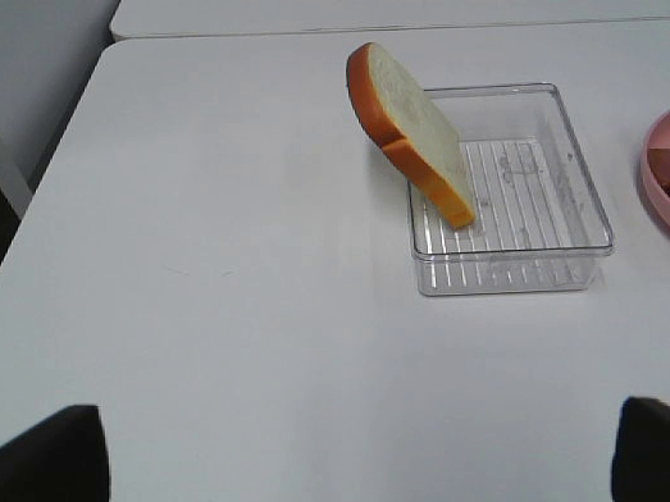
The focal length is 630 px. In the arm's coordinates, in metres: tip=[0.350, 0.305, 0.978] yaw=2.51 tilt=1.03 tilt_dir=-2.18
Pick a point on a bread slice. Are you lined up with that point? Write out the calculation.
Bread slice: at (395, 109)
Where the gripper would land, going straight down: below the image
Offset right in the image ≈ 0.021 m
Offset up in the image ≈ 0.310 m
Image right, in the arm's axes = (cos(yaw), sin(yaw)) = (cos(2.51), sin(2.51)) = (-0.807, 0.590)
Image up, in the arm's axes = (-sin(yaw), cos(yaw)) = (-0.590, -0.807)
Move = offset right · image right + offset up · image up = 0.021 · (-0.807, 0.590) + 0.310 · (-0.590, -0.807) = (-0.200, -0.238) m
Target = tip + move = (0.350, 0.305) + (-0.200, -0.238) = (0.150, 0.067) m
Distance to move = √((-0.200)² + (-0.238)²) = 0.311 m
Lined up (within 0.02 m)? 0.311 ≥ 0.02, so no
